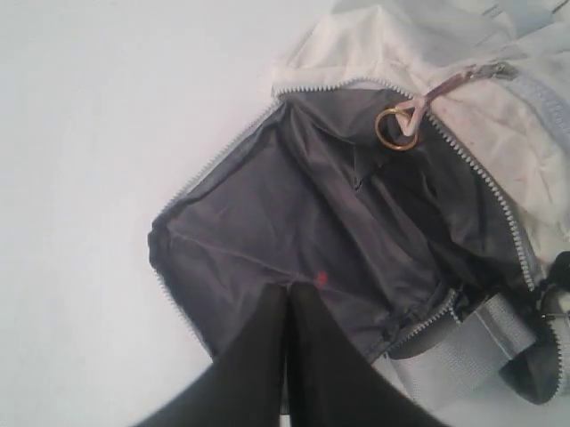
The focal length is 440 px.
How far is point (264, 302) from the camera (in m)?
0.103
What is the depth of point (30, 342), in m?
0.355
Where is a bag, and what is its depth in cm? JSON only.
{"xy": [430, 244], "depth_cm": 31.9}
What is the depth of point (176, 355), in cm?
35.2
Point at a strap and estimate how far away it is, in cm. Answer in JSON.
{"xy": [474, 349], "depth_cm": 29.2}
